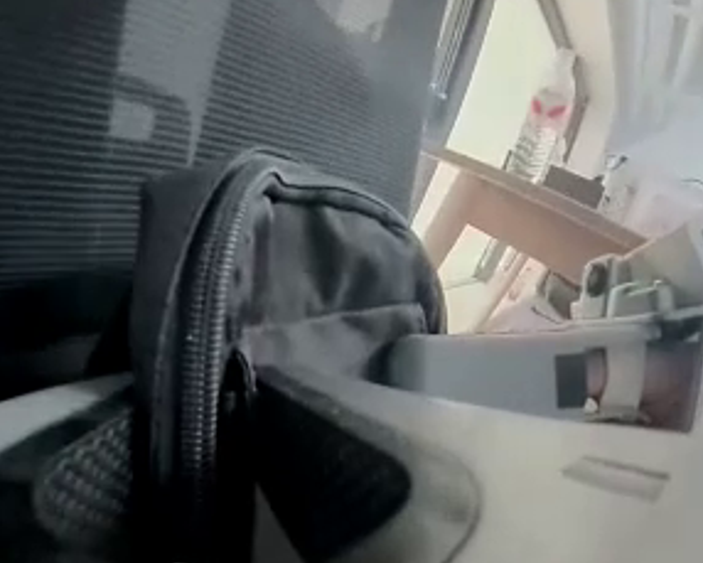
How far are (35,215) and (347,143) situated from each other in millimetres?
195

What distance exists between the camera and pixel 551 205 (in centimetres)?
54.3

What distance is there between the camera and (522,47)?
1716 mm

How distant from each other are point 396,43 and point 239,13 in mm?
152

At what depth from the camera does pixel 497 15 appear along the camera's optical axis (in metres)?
1.360

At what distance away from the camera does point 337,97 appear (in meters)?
0.224

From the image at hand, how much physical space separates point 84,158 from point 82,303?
0.209ft

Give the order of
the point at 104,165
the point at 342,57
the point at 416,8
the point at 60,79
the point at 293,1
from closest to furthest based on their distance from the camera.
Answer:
the point at 60,79 → the point at 104,165 → the point at 293,1 → the point at 342,57 → the point at 416,8

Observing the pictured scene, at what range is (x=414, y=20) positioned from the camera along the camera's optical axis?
0.893 ft

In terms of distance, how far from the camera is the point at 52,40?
0.088m

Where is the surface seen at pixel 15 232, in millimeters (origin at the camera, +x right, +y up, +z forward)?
(-129, 13, 105)

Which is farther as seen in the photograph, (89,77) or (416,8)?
(416,8)

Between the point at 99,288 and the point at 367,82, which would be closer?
the point at 99,288

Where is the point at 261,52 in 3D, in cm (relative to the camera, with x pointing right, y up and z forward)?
(-4.1, 12.0, 16.8)

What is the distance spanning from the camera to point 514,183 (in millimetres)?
546

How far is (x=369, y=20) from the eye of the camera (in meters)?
0.231

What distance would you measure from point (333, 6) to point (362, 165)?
0.111 meters
